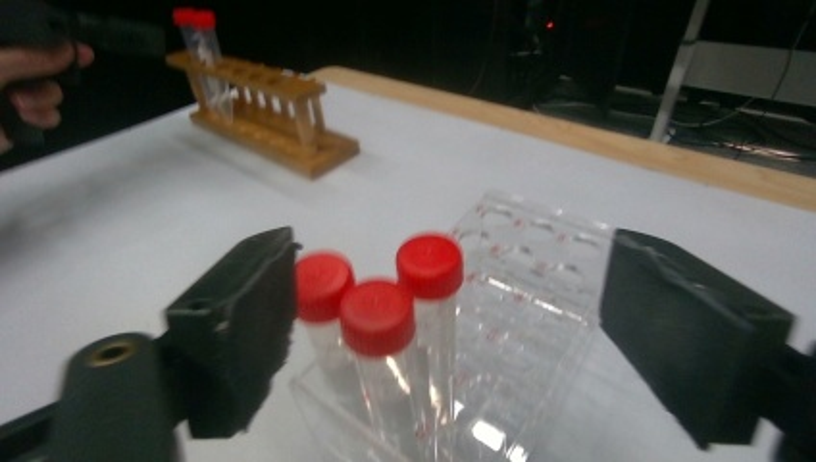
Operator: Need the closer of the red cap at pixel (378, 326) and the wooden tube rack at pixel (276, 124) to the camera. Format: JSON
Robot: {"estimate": "red cap"}
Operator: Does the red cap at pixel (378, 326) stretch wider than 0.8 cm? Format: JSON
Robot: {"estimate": true}
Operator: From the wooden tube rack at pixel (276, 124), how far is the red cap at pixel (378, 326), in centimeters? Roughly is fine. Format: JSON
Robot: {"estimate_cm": 42}
